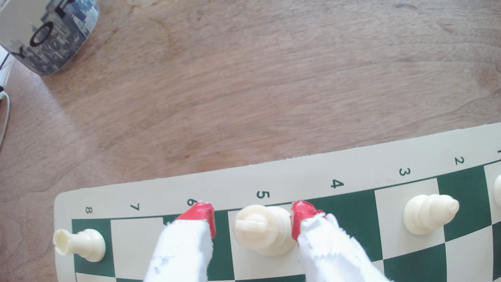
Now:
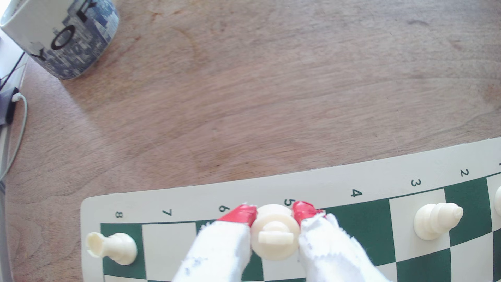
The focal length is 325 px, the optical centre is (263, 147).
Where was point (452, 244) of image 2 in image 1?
[446, 239]
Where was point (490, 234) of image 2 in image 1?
[489, 227]
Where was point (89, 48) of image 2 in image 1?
[67, 43]
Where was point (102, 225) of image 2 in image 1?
[73, 221]
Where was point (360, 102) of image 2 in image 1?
[341, 87]
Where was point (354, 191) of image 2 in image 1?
[334, 181]
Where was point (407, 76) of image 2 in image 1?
[393, 59]
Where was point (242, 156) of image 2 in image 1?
[213, 146]
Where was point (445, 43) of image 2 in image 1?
[433, 27]
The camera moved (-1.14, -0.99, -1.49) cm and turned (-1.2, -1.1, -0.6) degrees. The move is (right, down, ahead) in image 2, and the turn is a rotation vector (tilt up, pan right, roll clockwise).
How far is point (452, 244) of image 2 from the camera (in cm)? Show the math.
Same point in image 1: (446, 239)
Lens distortion: too large to triangulate
Depth by eye ≈ 15.0 cm
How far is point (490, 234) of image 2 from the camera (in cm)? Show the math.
Same point in image 1: (489, 227)
Lens distortion: too large to triangulate
Depth by eye ≈ 14.5 cm
